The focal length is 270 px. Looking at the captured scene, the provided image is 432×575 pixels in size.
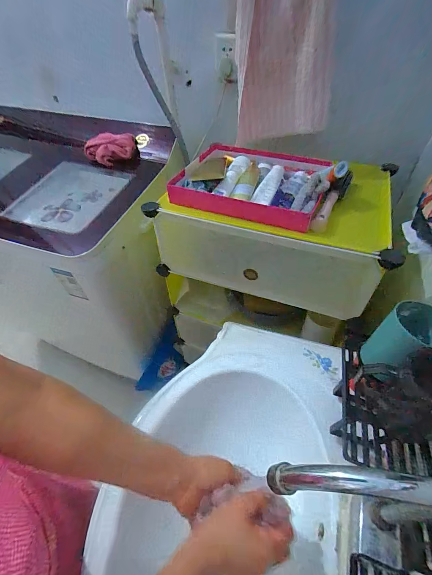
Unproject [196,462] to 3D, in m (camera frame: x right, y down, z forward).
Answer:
(-0.025, 0.219, 0.340)

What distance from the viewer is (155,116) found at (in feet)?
2.552

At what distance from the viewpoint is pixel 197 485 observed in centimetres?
33.1

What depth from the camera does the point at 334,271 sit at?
47.9cm

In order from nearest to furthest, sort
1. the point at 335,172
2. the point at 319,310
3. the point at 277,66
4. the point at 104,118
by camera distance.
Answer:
the point at 335,172 < the point at 319,310 < the point at 277,66 < the point at 104,118

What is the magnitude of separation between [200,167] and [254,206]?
27.9cm

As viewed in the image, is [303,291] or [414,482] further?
[303,291]

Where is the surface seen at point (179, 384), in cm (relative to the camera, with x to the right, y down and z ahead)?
(-7.2, 19.0, 53.3)

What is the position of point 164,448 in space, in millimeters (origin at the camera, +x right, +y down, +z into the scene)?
(-63, 198, 333)

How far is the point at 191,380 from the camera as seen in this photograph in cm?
53.7

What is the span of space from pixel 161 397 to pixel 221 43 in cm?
80.1

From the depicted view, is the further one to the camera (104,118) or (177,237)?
(104,118)

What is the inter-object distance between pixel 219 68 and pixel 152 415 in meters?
0.803

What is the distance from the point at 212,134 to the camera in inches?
38.05

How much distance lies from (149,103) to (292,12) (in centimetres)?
40.7

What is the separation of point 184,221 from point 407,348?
1.409 ft

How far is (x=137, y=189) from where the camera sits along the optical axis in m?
0.702

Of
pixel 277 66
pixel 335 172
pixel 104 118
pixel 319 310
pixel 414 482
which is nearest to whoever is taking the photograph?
pixel 414 482

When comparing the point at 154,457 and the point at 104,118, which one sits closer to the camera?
the point at 154,457

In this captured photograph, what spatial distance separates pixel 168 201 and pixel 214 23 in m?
0.400

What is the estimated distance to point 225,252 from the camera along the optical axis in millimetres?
566

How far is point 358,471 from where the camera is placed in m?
0.197

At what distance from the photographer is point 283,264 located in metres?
0.523
